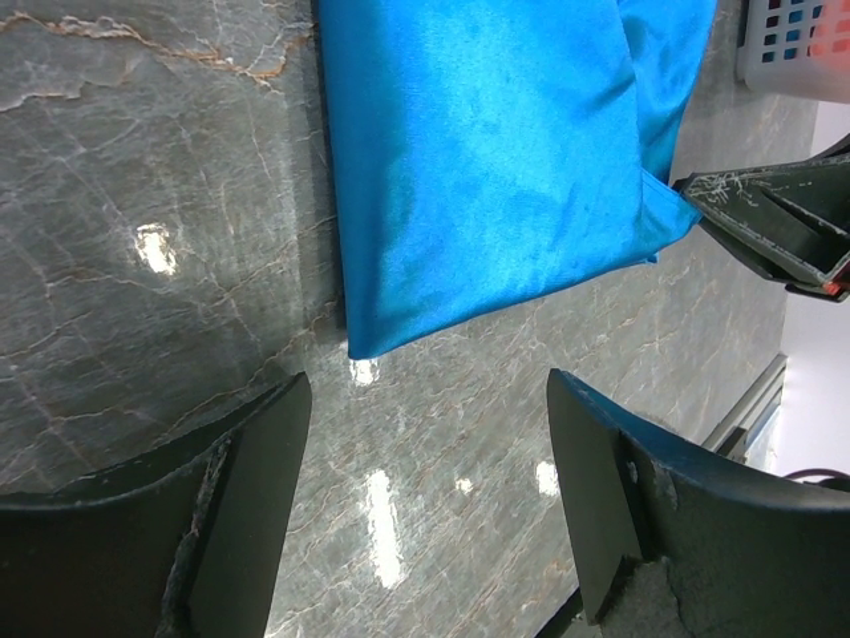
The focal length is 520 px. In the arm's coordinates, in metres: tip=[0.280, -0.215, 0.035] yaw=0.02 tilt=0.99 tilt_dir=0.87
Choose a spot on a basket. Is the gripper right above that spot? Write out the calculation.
Basket: pixel (794, 52)
Going straight down, the gripper lands at: (363, 366)
Error right in the image ≈ 0.326 m
Error up in the image ≈ 0.152 m
Image right, in the arm's axes = (cos(yaw), sin(yaw)) = (cos(0.02), sin(0.02)) = (1.000, 0.020)
Image up, in the arm's axes = (-sin(yaw), cos(yaw)) = (-0.020, 1.000)
Move = error right × image right + error up × image up = 0.326 × (1.000, 0.020) + 0.152 × (-0.020, 1.000) = (0.323, 0.159) m
Goal = tip + move = (0.280, -0.215) + (0.323, 0.159) = (0.603, -0.056) m
Distance to move = √(0.323² + 0.159²) = 0.360 m
Lined up (within 0.02 m)? 0.360 ≥ 0.02, so no
